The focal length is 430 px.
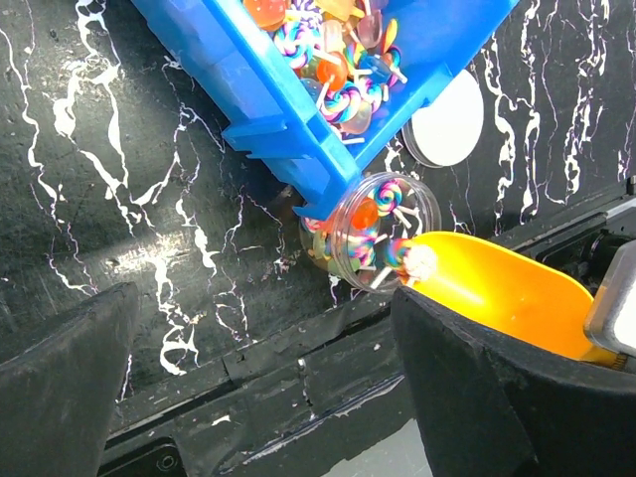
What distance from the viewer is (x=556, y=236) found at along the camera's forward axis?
0.508m

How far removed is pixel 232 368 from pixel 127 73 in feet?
0.715

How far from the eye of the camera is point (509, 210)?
0.452 metres

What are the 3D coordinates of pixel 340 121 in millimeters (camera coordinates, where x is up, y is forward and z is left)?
(75, 280, -14)

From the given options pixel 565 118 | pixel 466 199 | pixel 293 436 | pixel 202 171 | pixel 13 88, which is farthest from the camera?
pixel 565 118

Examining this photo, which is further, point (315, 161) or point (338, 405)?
point (338, 405)

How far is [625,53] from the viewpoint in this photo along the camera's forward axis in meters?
0.509

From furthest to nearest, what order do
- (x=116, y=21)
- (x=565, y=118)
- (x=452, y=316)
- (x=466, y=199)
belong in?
1. (x=565, y=118)
2. (x=466, y=199)
3. (x=116, y=21)
4. (x=452, y=316)

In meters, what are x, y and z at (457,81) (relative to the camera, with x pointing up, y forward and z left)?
(0.130, 0.371, -0.114)

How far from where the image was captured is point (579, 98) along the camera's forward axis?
0.481 meters

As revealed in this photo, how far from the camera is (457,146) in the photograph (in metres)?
0.384

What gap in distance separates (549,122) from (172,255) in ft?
1.307

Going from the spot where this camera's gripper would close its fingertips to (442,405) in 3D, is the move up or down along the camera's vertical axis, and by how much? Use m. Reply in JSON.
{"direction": "down", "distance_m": 0.023}

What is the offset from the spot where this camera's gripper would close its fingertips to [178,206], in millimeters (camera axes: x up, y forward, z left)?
(40, 127, 73)

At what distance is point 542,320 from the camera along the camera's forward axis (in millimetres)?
282

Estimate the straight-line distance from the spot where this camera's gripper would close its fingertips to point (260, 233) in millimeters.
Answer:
165

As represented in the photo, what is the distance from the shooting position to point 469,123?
1.266ft

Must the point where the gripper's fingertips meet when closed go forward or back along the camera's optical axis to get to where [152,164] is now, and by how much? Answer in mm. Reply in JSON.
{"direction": "forward", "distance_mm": 113}

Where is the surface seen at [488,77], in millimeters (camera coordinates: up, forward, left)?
(145, 405, -152)

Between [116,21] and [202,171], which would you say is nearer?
[116,21]

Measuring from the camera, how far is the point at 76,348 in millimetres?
97

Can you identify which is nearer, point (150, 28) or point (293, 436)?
point (150, 28)

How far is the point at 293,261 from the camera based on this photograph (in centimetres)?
32.9

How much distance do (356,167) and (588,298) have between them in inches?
6.42

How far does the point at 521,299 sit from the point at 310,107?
0.633ft

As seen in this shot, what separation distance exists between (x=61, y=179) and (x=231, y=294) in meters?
0.135

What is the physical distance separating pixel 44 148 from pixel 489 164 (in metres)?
0.373
